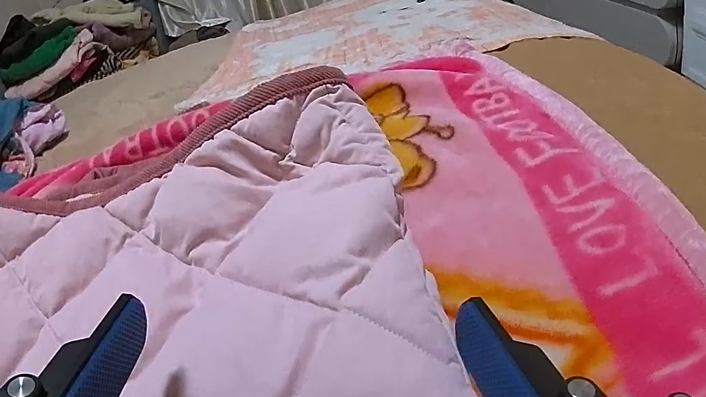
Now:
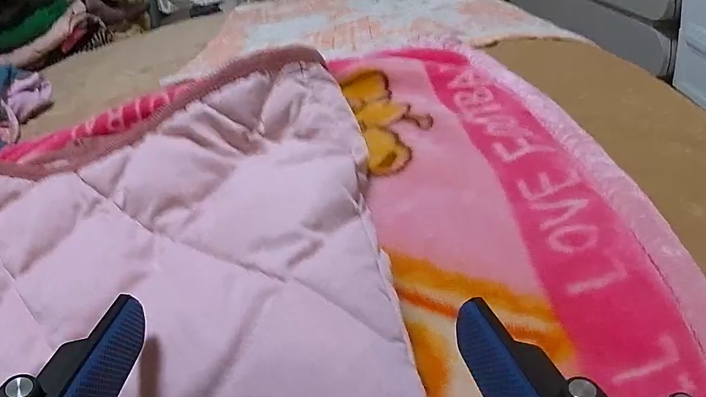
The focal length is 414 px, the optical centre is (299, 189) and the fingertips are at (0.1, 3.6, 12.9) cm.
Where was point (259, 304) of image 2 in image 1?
[312, 336]
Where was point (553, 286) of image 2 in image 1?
[587, 289]
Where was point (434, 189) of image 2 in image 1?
[462, 199]
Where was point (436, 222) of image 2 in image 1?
[468, 233]
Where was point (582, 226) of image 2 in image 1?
[610, 226]
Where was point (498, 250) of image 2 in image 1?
[531, 257]
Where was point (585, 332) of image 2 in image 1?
[621, 332]
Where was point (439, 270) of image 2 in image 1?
[476, 283]
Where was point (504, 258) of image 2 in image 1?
[537, 264]
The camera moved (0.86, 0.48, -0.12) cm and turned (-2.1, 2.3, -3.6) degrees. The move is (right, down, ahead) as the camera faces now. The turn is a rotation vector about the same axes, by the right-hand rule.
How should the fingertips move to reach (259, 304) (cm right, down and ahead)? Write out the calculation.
Same point in image 1: (312, 336)
Lens distortion: small
With the camera's turn undone = (312, 336) rotated by (2.1, -2.3, 3.6) degrees = (287, 319)
Disparity in x = 287 - 259 = 28 px
Pixels from centre = 287 - 299 = -12 px
Depth = (focal length * move right - pixels from centre * move ahead) / disparity = (414 * 0.86 - (-12) * (-0.12)) / 28 = (356.04 - 1.44) / 28 = 354.6 / 28 = 12.7 cm
Right of the camera = (x - centre x) * depth / focal length = (259 - 299) * 12.7 / 414 = -1.2 cm
Down from the camera = (y - centre y) * depth / focal length = (304 - 189) * 12.7 / 414 = 3.5 cm
Offset = (right, down, depth) - fingertips = (-1.2, 3.5, 12.7) - (0.1, 3.6, 12.9) = (-1.3, -0.1, -0.2) cm
Is that point where the fingertips would close? yes
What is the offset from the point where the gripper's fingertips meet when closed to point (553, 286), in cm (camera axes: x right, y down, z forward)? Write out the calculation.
Same point in image 1: (587, 289)
Lens distortion: too large to triangulate
Depth ≈ 21.0 cm
Right of the camera ≈ 15.2 cm
Down from the camera ≈ 5.8 cm
Offset = (right, down, depth) - fingertips = (15.2, 5.8, 21.0) - (0.1, 3.6, 12.9) = (15.1, 2.2, 8.1) cm
Is that point where the fingertips would close? no
